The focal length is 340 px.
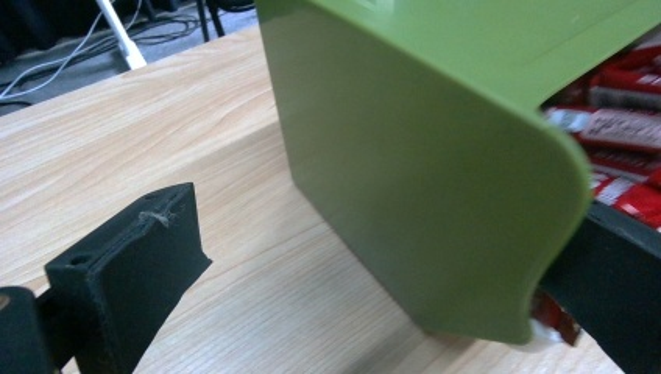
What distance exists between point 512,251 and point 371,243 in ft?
0.265

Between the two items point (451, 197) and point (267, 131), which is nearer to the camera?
point (451, 197)

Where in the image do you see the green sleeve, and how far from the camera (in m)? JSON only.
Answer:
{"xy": [406, 170], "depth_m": 0.106}

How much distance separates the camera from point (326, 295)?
0.175 meters

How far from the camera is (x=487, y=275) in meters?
0.096

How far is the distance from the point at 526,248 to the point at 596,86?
0.310 feet

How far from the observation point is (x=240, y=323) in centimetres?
16.9

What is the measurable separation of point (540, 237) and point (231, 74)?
29.8 cm

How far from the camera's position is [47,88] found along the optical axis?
57.53 inches

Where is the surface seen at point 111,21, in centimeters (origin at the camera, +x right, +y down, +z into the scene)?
(-92.5, -70.2, 141.5)

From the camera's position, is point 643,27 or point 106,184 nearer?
point 643,27

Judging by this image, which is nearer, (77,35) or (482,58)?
(482,58)

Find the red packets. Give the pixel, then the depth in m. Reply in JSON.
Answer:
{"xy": [622, 133], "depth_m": 0.117}

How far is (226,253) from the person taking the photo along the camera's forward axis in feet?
0.638

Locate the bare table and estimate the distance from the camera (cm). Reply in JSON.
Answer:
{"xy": [156, 133], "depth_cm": 26.5}

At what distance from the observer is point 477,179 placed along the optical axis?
0.081 m

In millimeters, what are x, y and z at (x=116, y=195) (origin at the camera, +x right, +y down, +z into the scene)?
(-145, 6, 227)

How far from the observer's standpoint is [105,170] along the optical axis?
0.795ft

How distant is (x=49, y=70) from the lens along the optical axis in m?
1.551

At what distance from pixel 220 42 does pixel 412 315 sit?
0.322m
